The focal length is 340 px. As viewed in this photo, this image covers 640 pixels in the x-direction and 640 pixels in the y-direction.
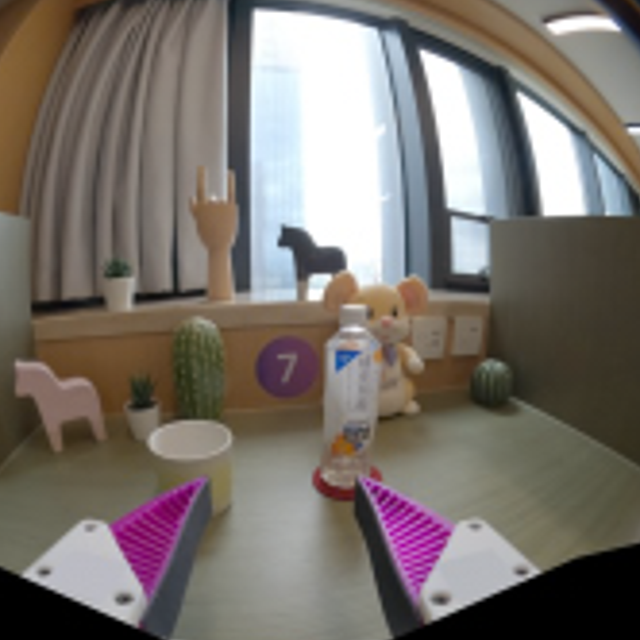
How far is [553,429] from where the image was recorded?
0.494 m

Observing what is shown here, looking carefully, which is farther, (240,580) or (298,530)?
(298,530)

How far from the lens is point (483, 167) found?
1439 mm

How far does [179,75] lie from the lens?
76.9 cm

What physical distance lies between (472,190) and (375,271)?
0.670 metres

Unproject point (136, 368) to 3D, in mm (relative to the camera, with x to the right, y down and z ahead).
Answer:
(-329, 83, 543)

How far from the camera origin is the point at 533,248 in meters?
0.590

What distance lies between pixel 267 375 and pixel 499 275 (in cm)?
56.6

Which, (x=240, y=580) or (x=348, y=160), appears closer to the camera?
(x=240, y=580)

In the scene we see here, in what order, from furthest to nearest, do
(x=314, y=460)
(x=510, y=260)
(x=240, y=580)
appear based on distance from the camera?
(x=510, y=260) > (x=314, y=460) > (x=240, y=580)

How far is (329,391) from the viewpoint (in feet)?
1.199

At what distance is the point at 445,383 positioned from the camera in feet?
2.398

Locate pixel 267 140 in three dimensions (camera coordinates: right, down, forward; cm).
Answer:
(-17.3, -67.4, 112.2)

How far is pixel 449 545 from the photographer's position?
3.25 inches

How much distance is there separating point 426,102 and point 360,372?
141.2cm

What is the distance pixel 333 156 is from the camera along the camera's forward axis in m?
1.230

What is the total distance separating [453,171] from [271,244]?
916mm

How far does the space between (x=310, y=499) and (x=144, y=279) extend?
0.691m

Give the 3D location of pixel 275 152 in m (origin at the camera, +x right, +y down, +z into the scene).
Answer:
(-0.146, -0.628, 1.139)

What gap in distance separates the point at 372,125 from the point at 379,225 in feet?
1.516

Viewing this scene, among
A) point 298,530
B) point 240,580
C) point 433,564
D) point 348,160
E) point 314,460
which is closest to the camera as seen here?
point 433,564

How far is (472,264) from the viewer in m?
1.418
